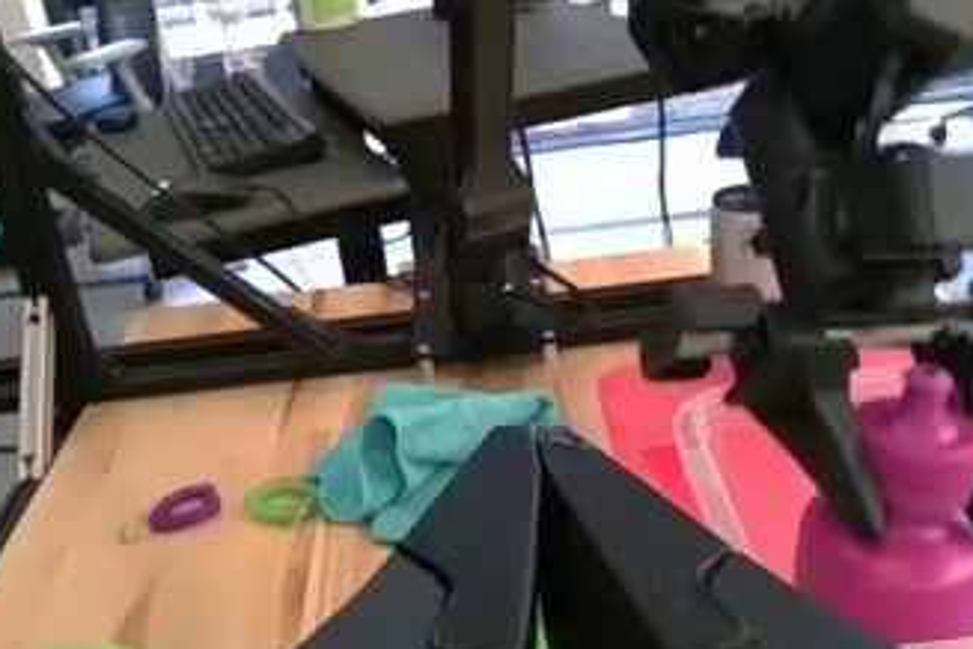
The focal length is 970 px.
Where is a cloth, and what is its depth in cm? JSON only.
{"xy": [385, 471], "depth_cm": 67.0}
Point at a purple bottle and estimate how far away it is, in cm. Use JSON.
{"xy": [906, 582], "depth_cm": 34.9}
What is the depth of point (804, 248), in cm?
38.4
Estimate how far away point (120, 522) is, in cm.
69.9
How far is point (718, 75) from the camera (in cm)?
43.4
